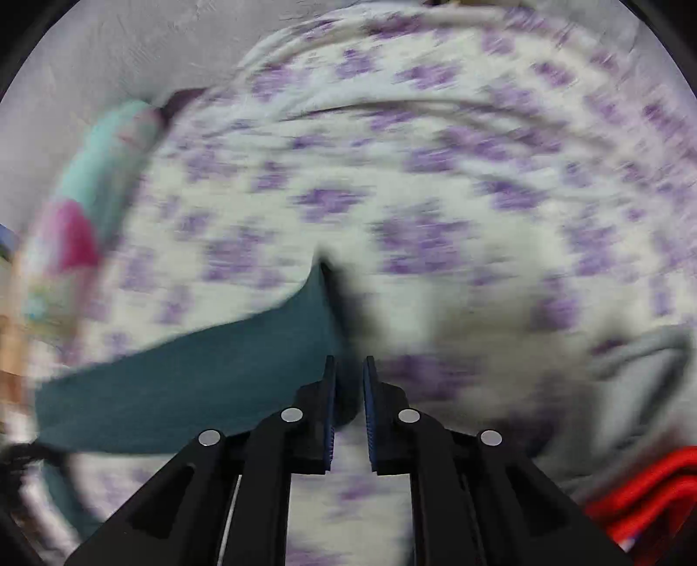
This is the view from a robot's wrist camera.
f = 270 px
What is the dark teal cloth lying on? A flowered sheet
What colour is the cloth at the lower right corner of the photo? Bright red
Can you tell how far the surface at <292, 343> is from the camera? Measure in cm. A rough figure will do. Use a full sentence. The surface at <292, 343> sits 16 centimetres from the camera.
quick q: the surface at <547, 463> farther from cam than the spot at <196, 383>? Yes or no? No
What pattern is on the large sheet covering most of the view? It has clusters of purple flowers on a pale cream background.
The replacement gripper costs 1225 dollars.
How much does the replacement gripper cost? 1225 dollars
